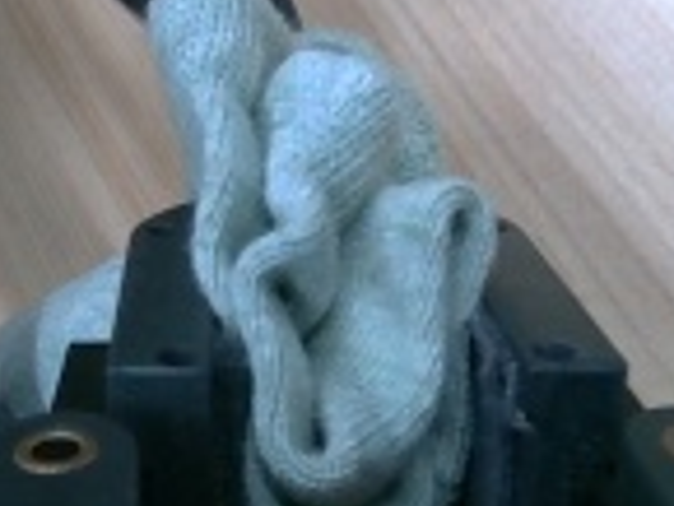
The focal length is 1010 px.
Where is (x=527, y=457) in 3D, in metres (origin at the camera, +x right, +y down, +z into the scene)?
(0.013, 0.014, 0.072)

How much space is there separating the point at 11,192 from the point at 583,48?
0.305ft

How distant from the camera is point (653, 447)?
0.224 ft

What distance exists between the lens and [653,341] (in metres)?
0.130

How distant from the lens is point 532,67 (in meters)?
0.146

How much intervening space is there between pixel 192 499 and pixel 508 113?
89 mm

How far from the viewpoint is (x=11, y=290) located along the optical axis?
15.9cm

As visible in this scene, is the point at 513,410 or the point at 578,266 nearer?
the point at 513,410

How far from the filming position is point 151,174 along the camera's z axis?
0.519 feet

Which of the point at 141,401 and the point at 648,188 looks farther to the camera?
the point at 648,188

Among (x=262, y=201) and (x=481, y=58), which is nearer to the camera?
(x=262, y=201)

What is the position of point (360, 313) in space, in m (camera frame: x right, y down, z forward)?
(0.002, 0.005, 0.078)

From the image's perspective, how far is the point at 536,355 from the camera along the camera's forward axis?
73mm

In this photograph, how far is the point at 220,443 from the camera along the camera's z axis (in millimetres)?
72

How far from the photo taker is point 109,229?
0.517ft

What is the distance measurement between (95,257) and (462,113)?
0.060 metres

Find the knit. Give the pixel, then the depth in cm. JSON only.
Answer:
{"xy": [332, 331], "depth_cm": 7.8}

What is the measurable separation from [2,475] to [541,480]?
3.7cm
